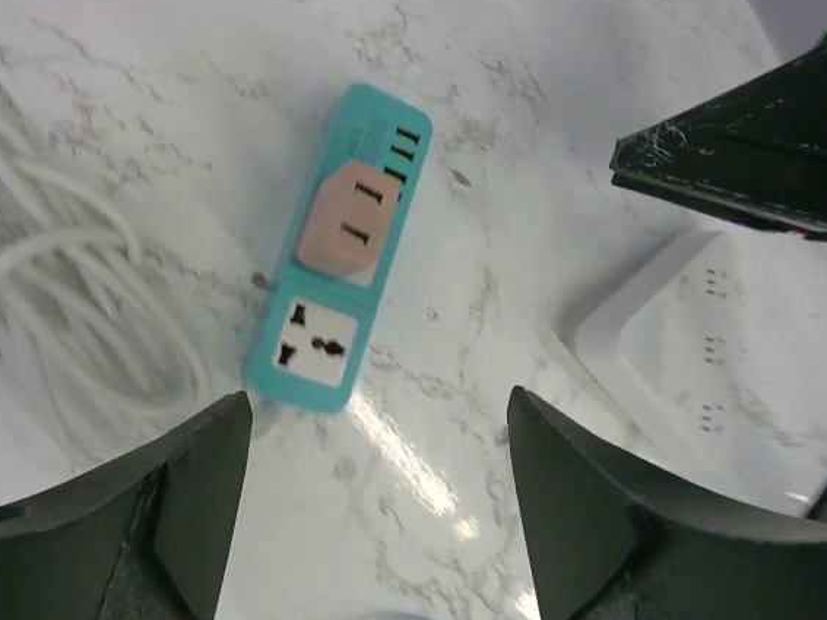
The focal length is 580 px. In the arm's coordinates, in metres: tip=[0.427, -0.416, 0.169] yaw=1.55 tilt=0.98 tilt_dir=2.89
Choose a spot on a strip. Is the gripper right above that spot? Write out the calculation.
Strip: pixel (364, 144)
Going straight down, the gripper lands at: (295, 390)
Gap right in the image ≈ 0.033 m
Gap up in the image ≈ 0.118 m
Image right, in the arm's axes = (cos(yaw), sin(yaw)) = (cos(1.55), sin(1.55)) = (0.021, 1.000)
Image up, in the arm's axes = (-sin(yaw), cos(yaw)) = (-1.000, 0.021)
Move = gap right × image right + gap up × image up = 0.033 × (0.021, 1.000) + 0.118 × (-1.000, 0.021) = (-0.117, 0.035) m
Goal = tip + move = (0.427, -0.416) + (-0.117, 0.035) = (0.310, -0.381) m
Distance to move = √((-0.117)² + 0.035²) = 0.122 m
Lined up (within 0.02 m)? 0.122 ≥ 0.02, so no
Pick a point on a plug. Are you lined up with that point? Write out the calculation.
Plug: pixel (351, 222)
Going straight down, the gripper lands at: (295, 390)
Gap right in the image ≈ 0.014 m
Gap up in the image ≈ 0.066 m
Image right, in the arm's axes = (cos(yaw), sin(yaw)) = (cos(1.55), sin(1.55)) = (0.021, 1.000)
Image up, in the arm's axes = (-sin(yaw), cos(yaw)) = (-1.000, 0.021)
Move = gap right × image right + gap up × image up = 0.014 × (0.021, 1.000) + 0.066 × (-1.000, 0.021) = (-0.066, 0.015) m
Goal = tip + move = (0.427, -0.416) + (-0.066, 0.015) = (0.361, -0.401) m
Distance to move = √((-0.066)² + 0.015²) = 0.068 m
Lined up (within 0.02 m)? 0.068 ≥ 0.02, so no
